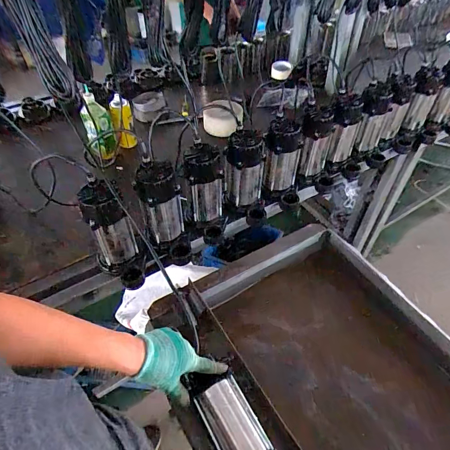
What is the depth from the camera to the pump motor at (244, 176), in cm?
93.1
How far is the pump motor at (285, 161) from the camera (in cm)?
96.0
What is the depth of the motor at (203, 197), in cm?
88.8
